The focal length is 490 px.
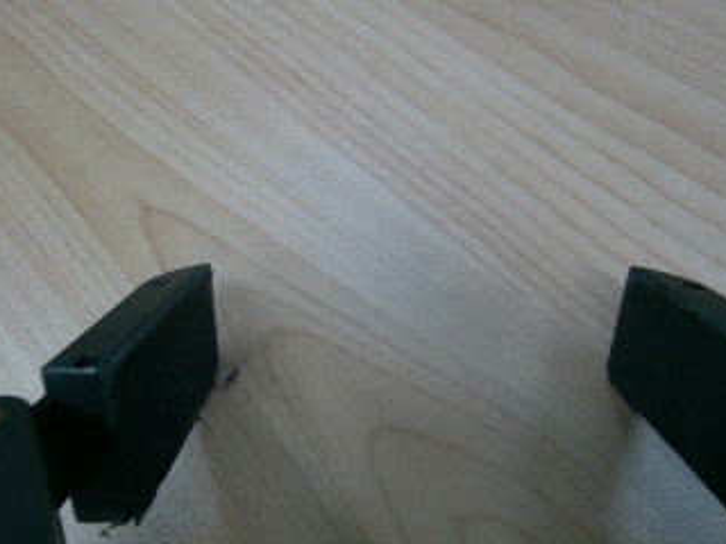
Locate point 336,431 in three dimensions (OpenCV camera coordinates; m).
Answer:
(-0.005, 0.032, 0.097)

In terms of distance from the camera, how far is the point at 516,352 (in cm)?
10.4

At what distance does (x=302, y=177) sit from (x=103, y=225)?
1.98 inches

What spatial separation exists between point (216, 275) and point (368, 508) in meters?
0.060

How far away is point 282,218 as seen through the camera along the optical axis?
121 mm

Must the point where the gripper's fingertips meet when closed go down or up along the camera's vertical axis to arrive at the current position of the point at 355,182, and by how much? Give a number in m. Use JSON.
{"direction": "up", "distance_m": 0.029}

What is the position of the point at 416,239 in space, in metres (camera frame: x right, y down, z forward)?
(0.013, -0.008, 0.118)

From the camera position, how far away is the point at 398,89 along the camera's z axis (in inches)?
5.54

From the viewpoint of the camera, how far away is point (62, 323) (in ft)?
0.357

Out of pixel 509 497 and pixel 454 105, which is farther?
pixel 454 105

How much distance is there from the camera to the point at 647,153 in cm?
12.9

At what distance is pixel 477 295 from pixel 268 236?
5.1cm

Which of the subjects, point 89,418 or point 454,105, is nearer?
point 89,418

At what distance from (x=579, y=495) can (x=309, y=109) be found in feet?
0.370

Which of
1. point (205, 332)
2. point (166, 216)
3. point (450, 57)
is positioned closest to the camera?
point (205, 332)

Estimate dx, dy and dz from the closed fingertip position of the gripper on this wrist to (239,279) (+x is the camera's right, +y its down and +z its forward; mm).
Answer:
(-38, -5, 1)

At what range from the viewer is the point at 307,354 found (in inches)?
4.13

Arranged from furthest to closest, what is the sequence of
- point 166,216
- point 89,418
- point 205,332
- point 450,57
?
point 450,57
point 166,216
point 205,332
point 89,418

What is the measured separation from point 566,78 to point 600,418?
9.7 centimetres

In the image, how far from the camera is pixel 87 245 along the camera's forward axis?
0.118 m

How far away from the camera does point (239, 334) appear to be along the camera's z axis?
0.352 ft

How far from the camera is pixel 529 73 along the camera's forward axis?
143mm

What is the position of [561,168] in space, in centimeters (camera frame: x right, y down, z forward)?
(5.1, -2.7, 12.7)

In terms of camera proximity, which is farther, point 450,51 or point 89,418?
point 450,51

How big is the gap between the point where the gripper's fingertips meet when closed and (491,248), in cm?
2.5

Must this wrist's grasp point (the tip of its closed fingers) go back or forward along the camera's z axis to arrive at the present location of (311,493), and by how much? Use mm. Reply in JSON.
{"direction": "back", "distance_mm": 20}

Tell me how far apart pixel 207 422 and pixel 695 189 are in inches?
5.07
